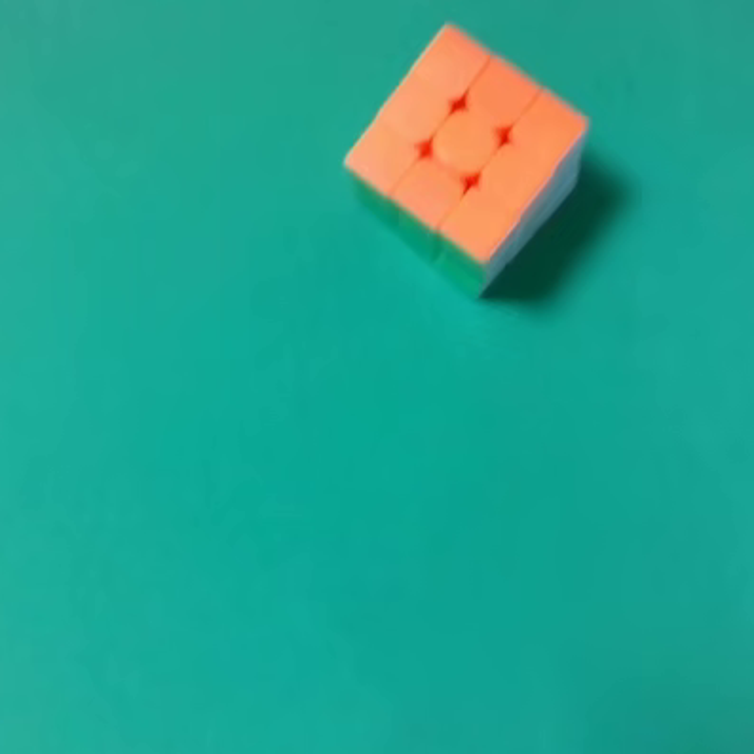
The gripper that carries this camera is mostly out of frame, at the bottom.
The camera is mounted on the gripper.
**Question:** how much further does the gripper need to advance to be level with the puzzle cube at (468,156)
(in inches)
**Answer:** about 10.8 in

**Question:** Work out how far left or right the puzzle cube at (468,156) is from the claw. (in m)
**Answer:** right by 0.017 m

